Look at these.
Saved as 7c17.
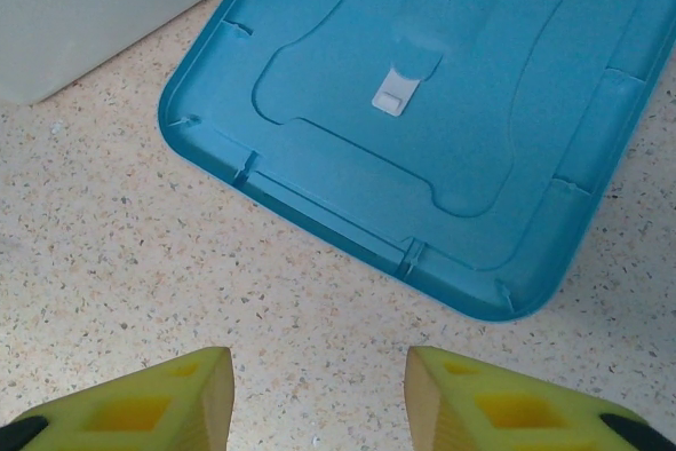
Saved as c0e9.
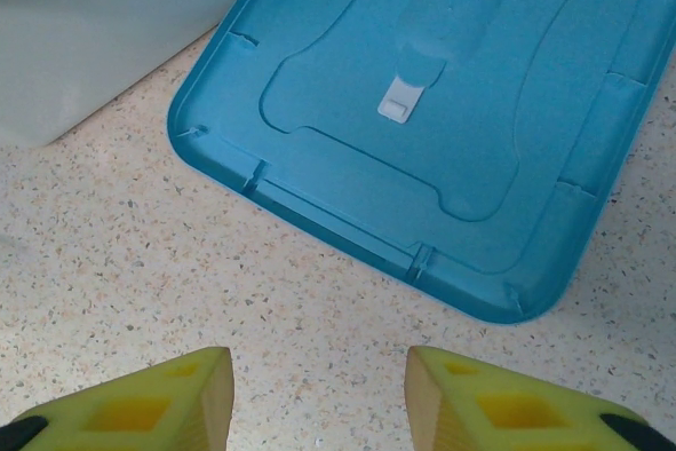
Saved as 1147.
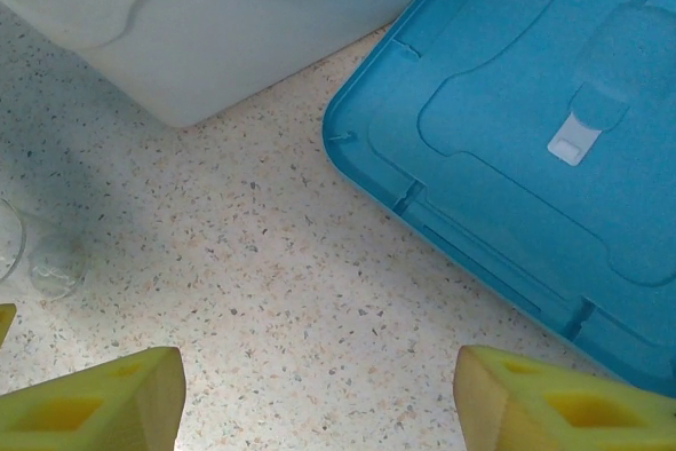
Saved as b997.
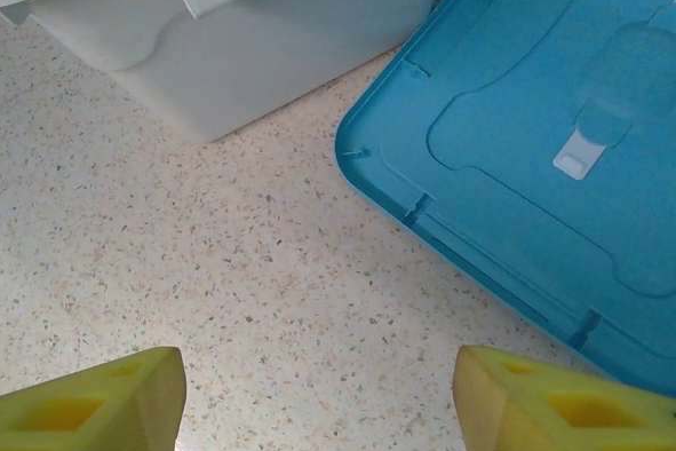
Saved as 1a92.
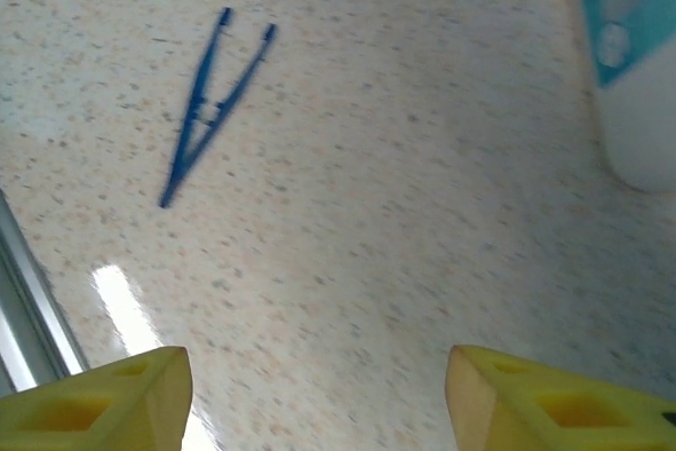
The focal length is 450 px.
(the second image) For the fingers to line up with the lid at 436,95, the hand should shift 2.9 in to the right.
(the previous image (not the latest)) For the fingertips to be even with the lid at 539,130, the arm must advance 7.5 in.
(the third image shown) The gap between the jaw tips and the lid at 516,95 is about 8.9 in.
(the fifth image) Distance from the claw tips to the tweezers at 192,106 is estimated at 6.6 in.
